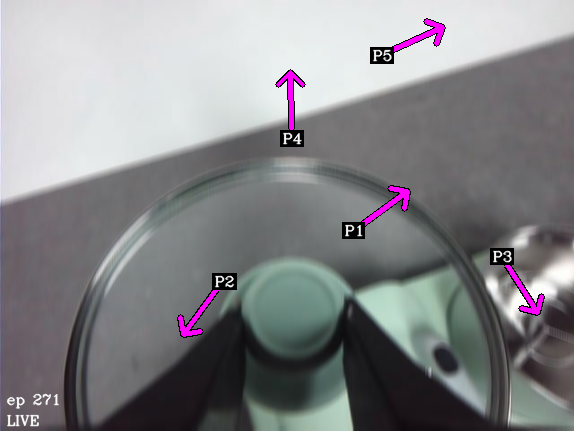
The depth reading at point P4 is 22.0 inches.
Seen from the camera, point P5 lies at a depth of 23.3 inches.
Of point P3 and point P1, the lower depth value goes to point P3.
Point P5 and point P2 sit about 21.3 inches from each other.
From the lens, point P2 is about 15.9 inches away.
